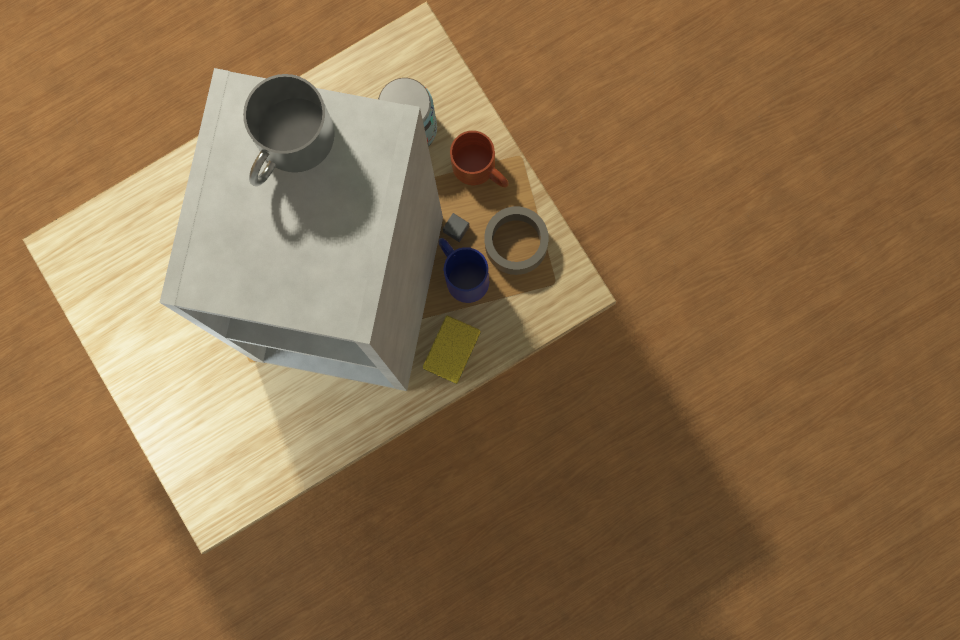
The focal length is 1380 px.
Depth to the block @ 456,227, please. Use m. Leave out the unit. 2.17
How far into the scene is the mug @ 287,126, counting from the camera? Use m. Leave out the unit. 1.60
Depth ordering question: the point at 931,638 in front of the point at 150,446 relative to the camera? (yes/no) no
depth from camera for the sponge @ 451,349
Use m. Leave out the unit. 2.15
